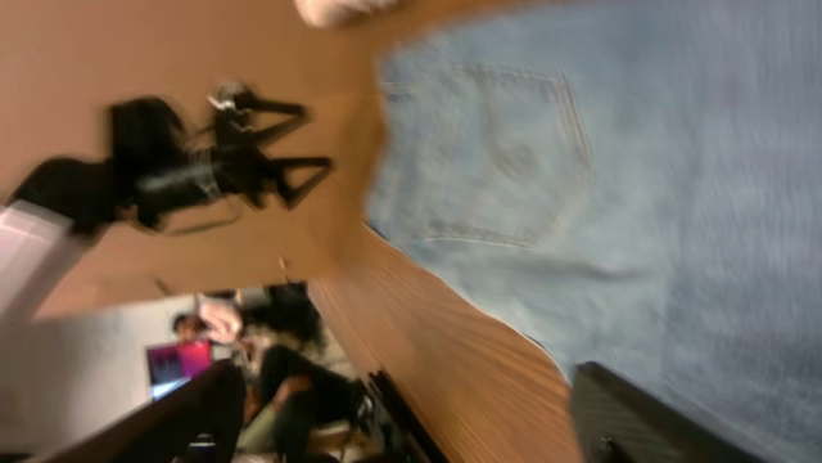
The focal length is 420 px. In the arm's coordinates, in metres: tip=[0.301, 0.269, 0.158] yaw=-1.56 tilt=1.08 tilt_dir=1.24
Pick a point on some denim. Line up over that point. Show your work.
Denim: at (597, 184)
Spot straight below the gripper: (762, 284)
Gap right in the image ≈ -0.087 m
Gap up in the image ≈ 0.042 m
Image right, in the arm's axes = (cos(yaw), sin(yaw)) = (cos(-1.56), sin(-1.56)) = (0.011, -1.000)
Image up, in the arm's axes = (-sin(yaw), cos(yaw)) = (1.000, 0.011)
Move = gap right * image right + gap up * image up = -0.087 * (0.011, -1.000) + 0.042 * (1.000, 0.011) = (0.041, 0.087) m
Goal = tip + move = (0.301, 0.269) + (0.041, 0.087) = (0.342, 0.356) m
Length of the move = sqrt(0.041^2 + 0.087^2) = 0.096 m
Lined up before moving (within 0.02 m)? 0.096 >= 0.02, so no
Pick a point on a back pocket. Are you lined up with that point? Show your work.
Back pocket: at (511, 161)
Spot straight below the gripper: (762, 284)
Gap right in the image ≈ -0.147 m
Gap up in the image ≈ 0.057 m
Image right, in the arm's axes = (cos(yaw), sin(yaw)) = (cos(-1.56), sin(-1.56)) = (0.011, -1.000)
Image up, in the arm's axes = (-sin(yaw), cos(yaw)) = (1.000, 0.011)
Move = gap right * image right + gap up * image up = -0.147 * (0.011, -1.000) + 0.057 * (1.000, 0.011) = (0.055, 0.148) m
Goal = tip + move = (0.301, 0.269) + (0.055, 0.148) = (0.356, 0.417) m
Length of the move = sqrt(0.055^2 + 0.148^2) = 0.158 m
Lined up (within 0.02 m)? 0.158 >= 0.02, so no
